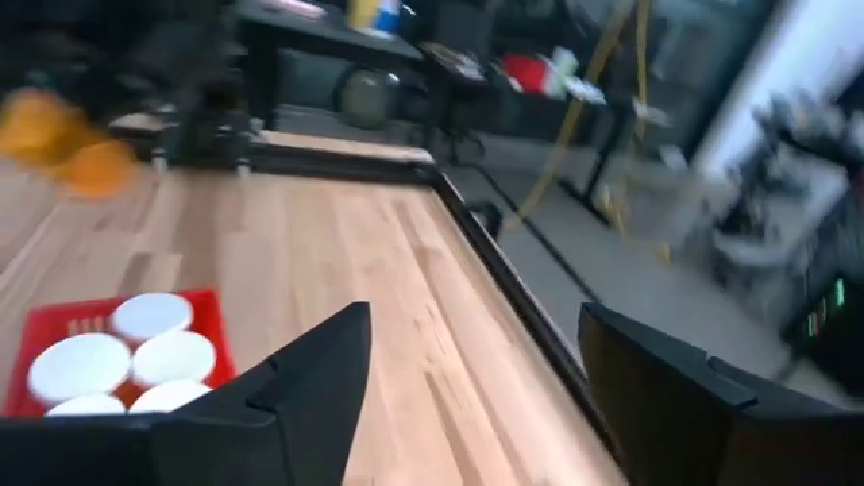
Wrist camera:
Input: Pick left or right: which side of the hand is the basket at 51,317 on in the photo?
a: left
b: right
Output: a: left
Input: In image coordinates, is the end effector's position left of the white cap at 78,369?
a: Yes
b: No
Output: b: No
